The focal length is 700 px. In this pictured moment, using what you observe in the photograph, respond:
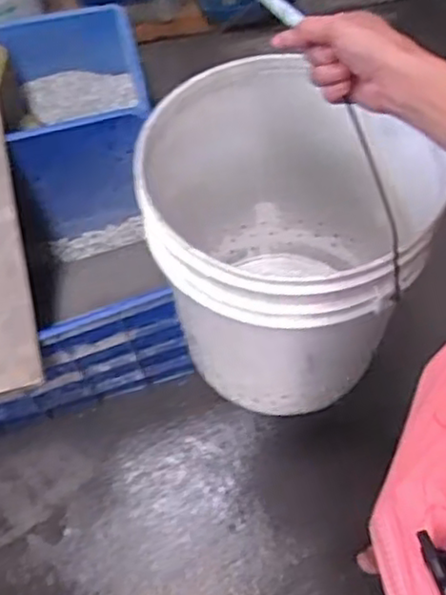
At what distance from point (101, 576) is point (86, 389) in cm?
33.2

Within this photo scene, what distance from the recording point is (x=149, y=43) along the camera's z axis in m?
1.857

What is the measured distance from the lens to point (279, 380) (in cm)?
82.2

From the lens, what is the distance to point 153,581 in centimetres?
126.1

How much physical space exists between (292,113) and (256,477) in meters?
0.736

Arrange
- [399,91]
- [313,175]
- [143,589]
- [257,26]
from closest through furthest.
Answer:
[399,91]
[313,175]
[143,589]
[257,26]

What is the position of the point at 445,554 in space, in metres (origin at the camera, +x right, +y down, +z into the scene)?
(0.126, 0.145, 0.393)

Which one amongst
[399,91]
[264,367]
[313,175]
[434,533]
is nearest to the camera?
[434,533]

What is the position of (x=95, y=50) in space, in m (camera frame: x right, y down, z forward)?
(-0.301, -0.586, 1.647)

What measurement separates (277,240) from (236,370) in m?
0.276

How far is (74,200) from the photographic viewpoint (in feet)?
4.818

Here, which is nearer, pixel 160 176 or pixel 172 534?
pixel 160 176

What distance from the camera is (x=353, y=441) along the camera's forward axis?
53.24 inches

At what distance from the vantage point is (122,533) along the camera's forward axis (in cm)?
129.5

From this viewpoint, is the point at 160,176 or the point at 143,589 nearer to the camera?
the point at 160,176

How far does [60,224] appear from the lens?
1.499m

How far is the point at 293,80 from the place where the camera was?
2.705ft

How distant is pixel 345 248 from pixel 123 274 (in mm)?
618

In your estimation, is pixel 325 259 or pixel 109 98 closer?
pixel 325 259

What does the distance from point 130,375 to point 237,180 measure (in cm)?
55.7

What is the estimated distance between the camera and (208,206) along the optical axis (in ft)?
3.001

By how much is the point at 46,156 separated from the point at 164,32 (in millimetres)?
686

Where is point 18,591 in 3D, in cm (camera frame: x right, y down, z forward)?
(-36.2, 52.2, 127.1)
